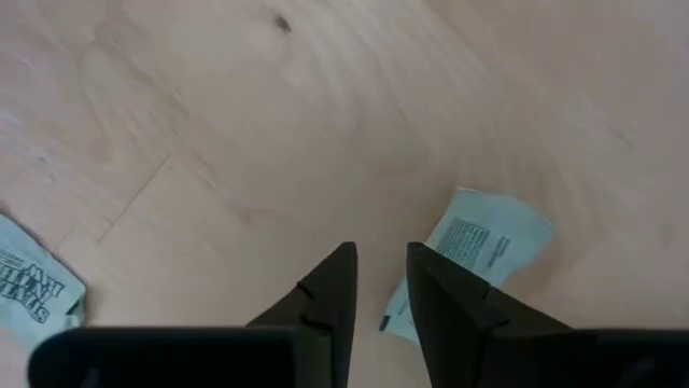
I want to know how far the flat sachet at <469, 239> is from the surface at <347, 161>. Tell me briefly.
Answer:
Between the flat sachet at <469, 239> and the surface at <347, 161>, the distance is 1.9 inches.
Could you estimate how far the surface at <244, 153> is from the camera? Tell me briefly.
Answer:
The distance from the camera to the surface at <244, 153> is 4.7 inches.
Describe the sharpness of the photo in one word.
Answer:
Blurry
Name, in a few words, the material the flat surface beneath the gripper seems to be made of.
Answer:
Light-coloured wood or plywood
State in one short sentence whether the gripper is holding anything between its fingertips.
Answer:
No, the gripper isn't holding anything between its fingertips.
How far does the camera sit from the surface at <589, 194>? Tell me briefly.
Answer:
Measured from the camera, the surface at <589, 194> is 4.4 inches away.
